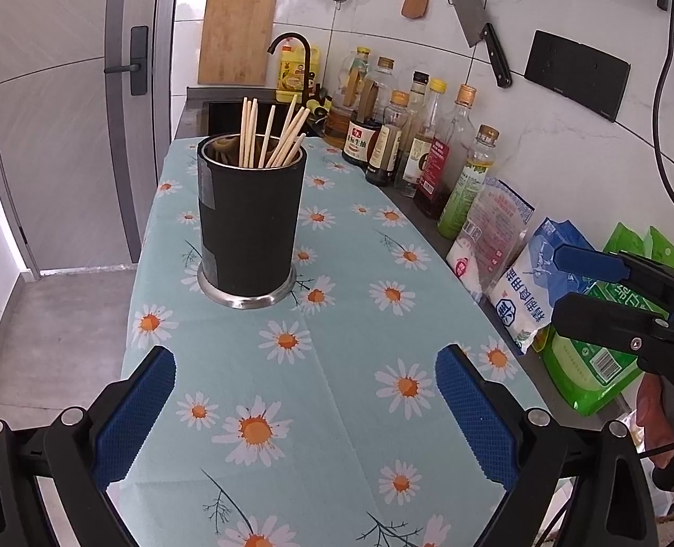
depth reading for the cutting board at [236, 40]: 910 millimeters
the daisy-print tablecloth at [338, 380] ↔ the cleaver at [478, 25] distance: 614 millimeters
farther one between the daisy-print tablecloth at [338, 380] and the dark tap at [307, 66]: the dark tap
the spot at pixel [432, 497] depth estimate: 229 millimeters
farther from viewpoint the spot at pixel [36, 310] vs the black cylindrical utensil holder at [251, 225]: the spot at pixel [36, 310]
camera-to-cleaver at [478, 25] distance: 418 millimeters
